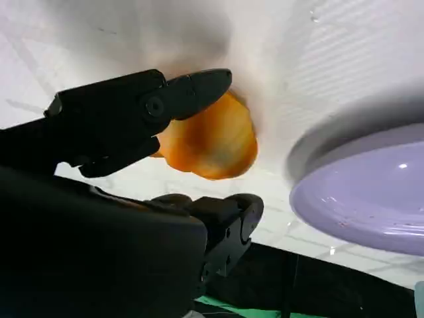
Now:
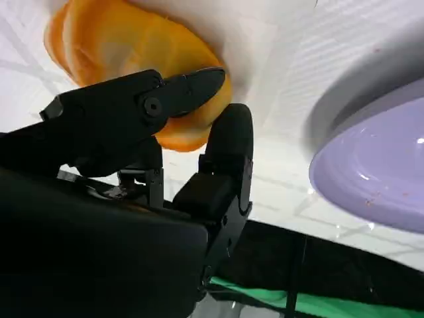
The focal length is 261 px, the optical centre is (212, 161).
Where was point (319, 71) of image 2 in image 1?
[293, 127]
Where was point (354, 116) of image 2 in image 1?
[319, 161]
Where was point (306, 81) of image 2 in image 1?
[284, 133]
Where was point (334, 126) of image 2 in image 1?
[310, 162]
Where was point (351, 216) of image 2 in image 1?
[332, 236]
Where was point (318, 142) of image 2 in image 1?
[297, 174]
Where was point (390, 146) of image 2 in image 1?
[352, 179]
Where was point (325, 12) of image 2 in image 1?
[294, 92]
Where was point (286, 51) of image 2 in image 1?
[268, 113]
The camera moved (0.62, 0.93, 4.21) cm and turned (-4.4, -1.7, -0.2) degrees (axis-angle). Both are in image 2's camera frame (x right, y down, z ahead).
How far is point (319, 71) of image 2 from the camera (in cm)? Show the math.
In image 1: (293, 127)
Lens distortion: small
Corrected for the turn = (293, 127) rotated by (4.4, 1.7, 0.2) degrees = (303, 106)
Parallax in y = 106 − 71 = 35 px
Pixels from centre = 106 − 161 = -55 px
Depth = (focal length × move down − pixels from centre × move ahead) ÷ parallax = (261 × 0.93 − (-55) × 4.21) ÷ 35 = (242.73 − (-231.55)) ÷ 35 = 474.28 ÷ 35 = 13.6 cm
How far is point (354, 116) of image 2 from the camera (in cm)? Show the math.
In image 1: (319, 161)
Lens distortion: small
Corrected for the turn = (319, 161) rotated by (4.4, 1.7, 0.2) degrees = (329, 141)
Parallax in x = 329 − 354 = -25 px
Pixels from centre = 329 − 212 = 117 px
Depth = (focal length × move right − pixels from centre × move ahead) ÷ parallax = (261 × 0.62 − 117 × 4.21) ÷ (-25) = (161.82 − 492.57) ÷ (-25) = -330.75 ÷ (-25) = 13.2 cm
